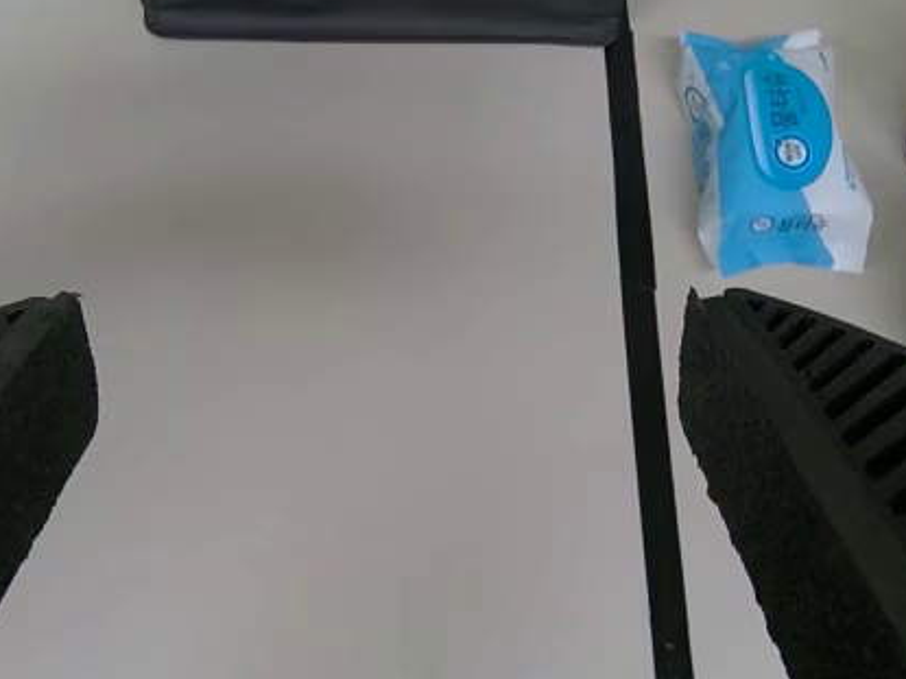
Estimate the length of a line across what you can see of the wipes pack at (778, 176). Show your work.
Physical size ≈ 13.0 cm
Edge pixels: (760, 41), (790, 264)
Size in pixels = √((790 − 760)² + (264 − 41)²) = 225 px
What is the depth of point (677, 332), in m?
0.460
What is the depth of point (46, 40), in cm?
53.8
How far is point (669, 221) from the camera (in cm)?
49.1
